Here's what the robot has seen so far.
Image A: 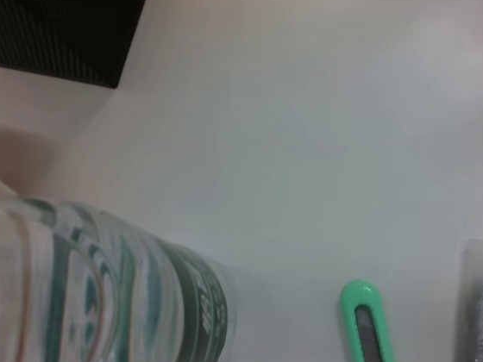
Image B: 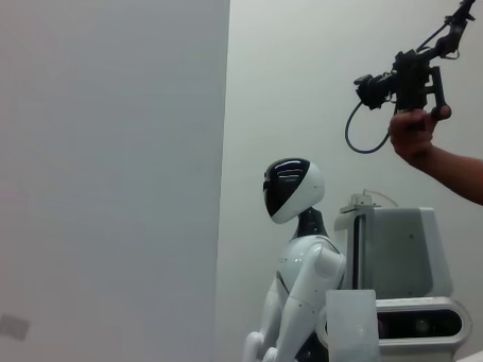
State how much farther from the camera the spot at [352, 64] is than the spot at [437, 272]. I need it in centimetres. 73 cm
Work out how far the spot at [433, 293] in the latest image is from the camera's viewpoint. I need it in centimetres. 188 cm
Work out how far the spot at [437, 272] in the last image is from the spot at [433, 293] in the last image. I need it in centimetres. 6 cm
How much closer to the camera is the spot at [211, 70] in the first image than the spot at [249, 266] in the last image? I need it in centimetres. 219 cm
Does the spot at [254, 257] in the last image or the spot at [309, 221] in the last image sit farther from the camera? The spot at [254, 257] in the last image
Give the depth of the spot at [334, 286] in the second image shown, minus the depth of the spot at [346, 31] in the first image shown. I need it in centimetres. 153 cm
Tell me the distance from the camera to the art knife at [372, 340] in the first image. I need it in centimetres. 21 cm
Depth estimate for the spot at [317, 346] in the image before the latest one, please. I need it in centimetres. 22 cm
